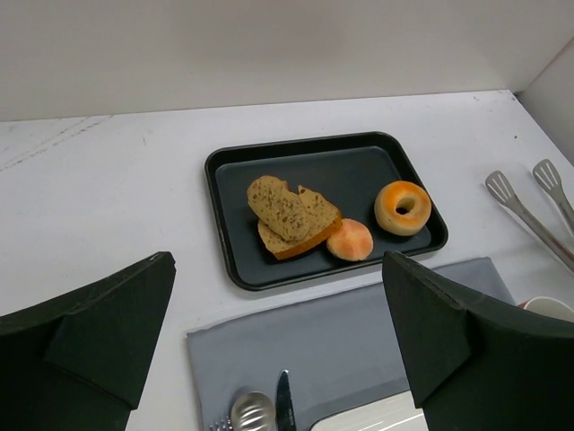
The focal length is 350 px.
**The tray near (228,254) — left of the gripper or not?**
yes

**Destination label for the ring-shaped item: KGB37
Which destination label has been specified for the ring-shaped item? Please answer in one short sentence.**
The specified destination label is KGB37.

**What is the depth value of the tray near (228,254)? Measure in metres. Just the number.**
0.472

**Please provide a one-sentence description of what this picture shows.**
The picture shows a white surface with a dark tray of bread-like items, a grey mat and several metal utensils, viewed between two dark gripper fingers.

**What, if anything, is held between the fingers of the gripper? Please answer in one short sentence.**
The gripper is not holding anything.

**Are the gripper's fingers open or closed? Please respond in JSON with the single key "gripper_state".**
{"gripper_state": "open"}

